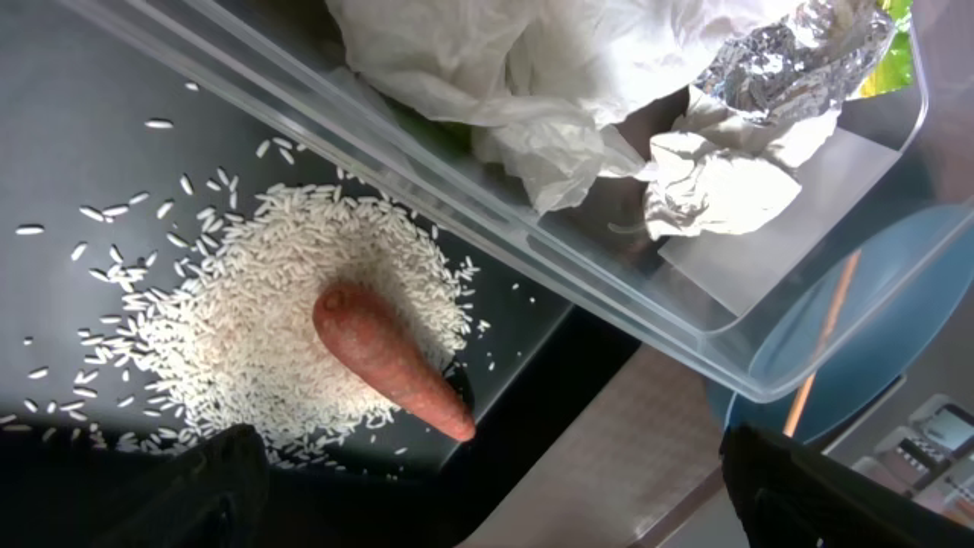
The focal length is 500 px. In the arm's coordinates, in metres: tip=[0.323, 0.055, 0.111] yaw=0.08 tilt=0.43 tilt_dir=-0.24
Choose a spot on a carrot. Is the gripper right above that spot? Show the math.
Carrot: at (362, 335)
Spot straight below the gripper: (363, 201)
Gap right in the picture ~ -0.011 m
Gap up in the picture ~ -0.039 m
Picture right, in the arm's axes = (cos(yaw), sin(yaw)) = (cos(0.08), sin(0.08)) = (0.997, 0.080)
Picture up, in the arm's axes = (-sin(yaw), cos(yaw)) = (-0.080, 0.997)
Move = gap right * picture right + gap up * picture up = -0.011 * (0.997, 0.080) + (-0.039) * (-0.080, 0.997) = (-0.008, -0.040) m
Goal = tip + move = (0.323, 0.055) + (-0.008, -0.040) = (0.315, 0.015) m
Distance to move = sqrt((-0.008)**2 + (-0.040)**2) = 0.041 m
Lined up (within 0.02 m)? 0.041 >= 0.02, so no
